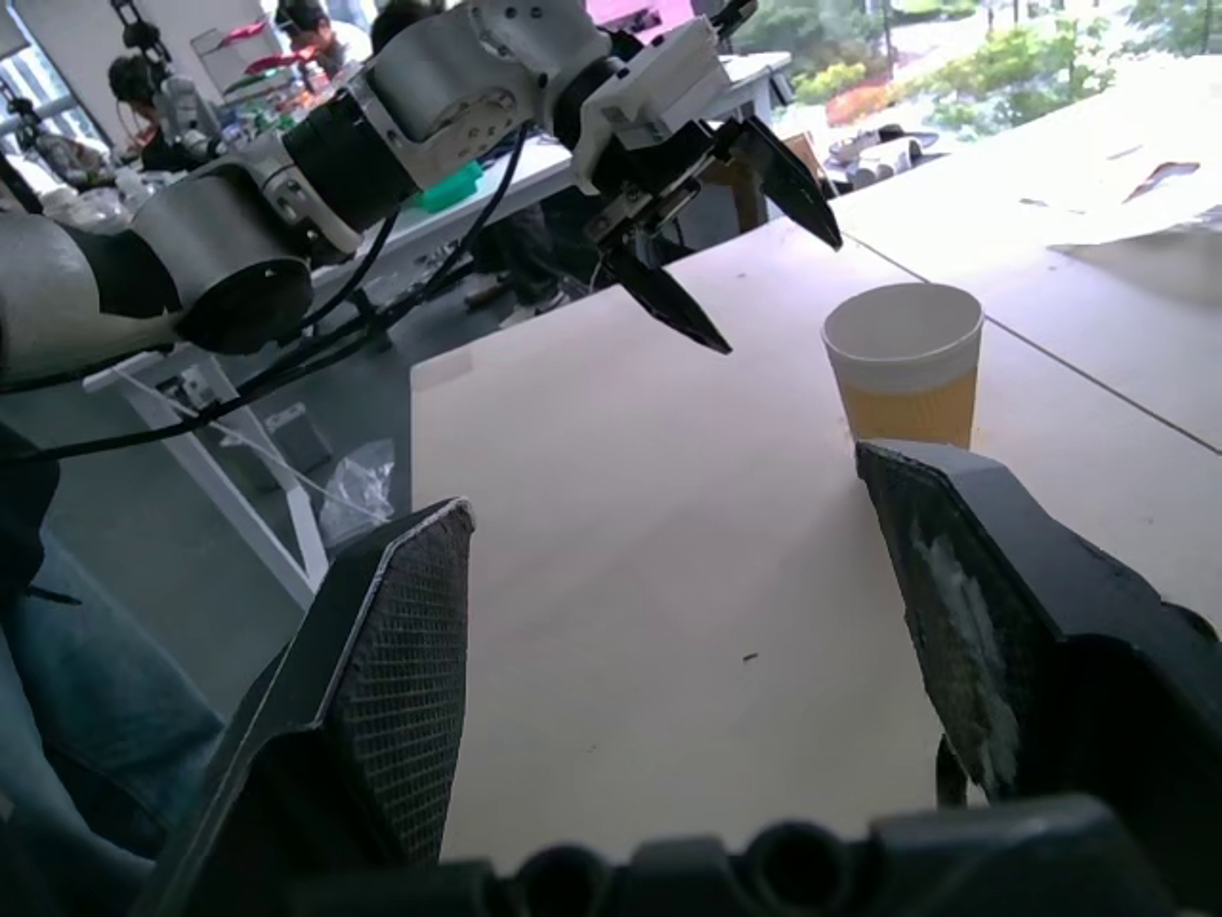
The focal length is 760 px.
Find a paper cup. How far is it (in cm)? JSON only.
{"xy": [902, 342], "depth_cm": 40.0}
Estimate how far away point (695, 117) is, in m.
0.29
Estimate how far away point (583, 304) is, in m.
0.70
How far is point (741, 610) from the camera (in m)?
0.35
